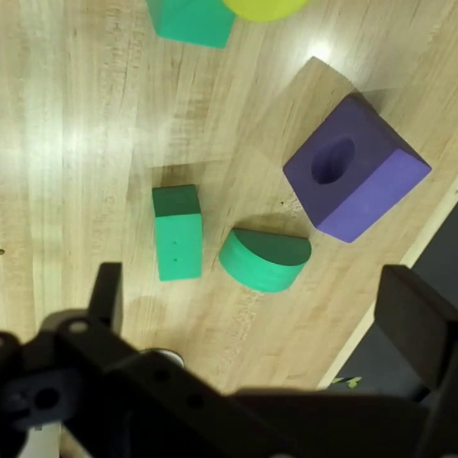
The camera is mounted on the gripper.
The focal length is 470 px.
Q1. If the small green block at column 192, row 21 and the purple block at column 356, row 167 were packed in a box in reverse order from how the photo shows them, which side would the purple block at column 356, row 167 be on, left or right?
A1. left

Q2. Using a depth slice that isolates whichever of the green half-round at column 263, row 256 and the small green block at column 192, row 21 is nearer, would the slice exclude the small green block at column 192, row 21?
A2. no

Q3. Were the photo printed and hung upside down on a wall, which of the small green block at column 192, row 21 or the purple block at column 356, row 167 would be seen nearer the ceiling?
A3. the purple block

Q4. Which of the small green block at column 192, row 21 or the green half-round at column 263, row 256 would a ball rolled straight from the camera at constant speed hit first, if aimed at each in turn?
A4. the small green block

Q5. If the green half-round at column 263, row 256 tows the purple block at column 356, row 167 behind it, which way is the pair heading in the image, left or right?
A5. left

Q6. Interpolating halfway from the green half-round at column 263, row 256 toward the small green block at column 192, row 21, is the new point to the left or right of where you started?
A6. left

